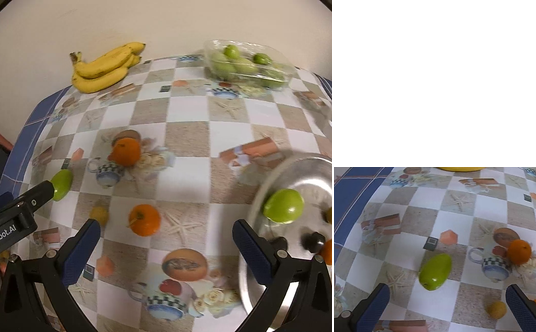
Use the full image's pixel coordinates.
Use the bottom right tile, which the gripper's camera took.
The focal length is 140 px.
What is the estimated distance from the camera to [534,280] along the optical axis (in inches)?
7.19

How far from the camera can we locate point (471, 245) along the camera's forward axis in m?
0.22

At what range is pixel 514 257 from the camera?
183mm

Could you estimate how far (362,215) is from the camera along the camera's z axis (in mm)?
282

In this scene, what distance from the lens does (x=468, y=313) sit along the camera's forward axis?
179 mm

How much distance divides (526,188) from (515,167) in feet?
0.33

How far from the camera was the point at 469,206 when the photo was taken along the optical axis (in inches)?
10.08

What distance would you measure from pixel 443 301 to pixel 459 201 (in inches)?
7.37

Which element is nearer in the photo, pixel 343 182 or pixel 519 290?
pixel 519 290

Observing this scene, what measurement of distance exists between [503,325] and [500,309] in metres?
0.03

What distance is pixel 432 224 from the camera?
9.78 inches

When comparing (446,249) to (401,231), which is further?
(401,231)

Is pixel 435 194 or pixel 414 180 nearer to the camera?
pixel 435 194

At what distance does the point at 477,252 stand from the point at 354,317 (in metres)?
0.19

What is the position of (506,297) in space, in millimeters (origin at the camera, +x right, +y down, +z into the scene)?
(59, 41, 102)

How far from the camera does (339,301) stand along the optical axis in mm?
203

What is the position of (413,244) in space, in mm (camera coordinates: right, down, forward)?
(-37, -8, 235)
